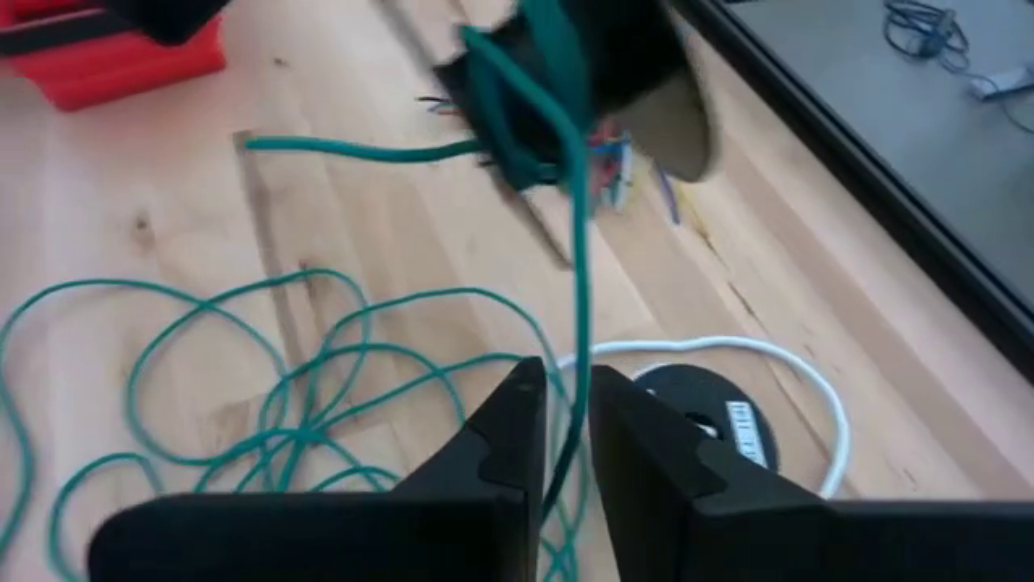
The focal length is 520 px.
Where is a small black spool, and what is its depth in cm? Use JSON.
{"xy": [690, 388], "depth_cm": 21.8}
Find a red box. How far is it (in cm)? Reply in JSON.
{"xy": [91, 71], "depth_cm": 28.1}
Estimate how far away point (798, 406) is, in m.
0.26
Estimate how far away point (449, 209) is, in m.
0.29
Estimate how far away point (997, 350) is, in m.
0.29
